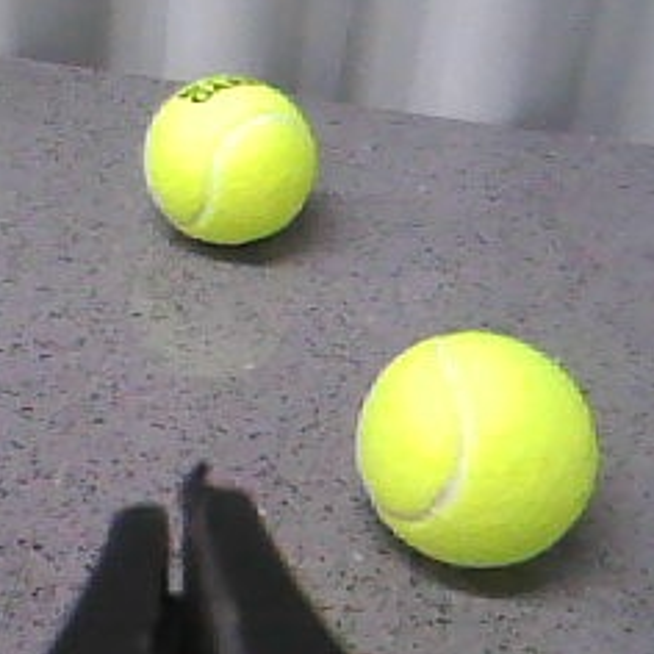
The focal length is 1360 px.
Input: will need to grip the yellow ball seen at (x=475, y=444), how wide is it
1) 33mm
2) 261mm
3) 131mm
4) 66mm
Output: 4)
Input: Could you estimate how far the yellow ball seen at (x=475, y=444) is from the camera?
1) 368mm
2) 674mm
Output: 1)
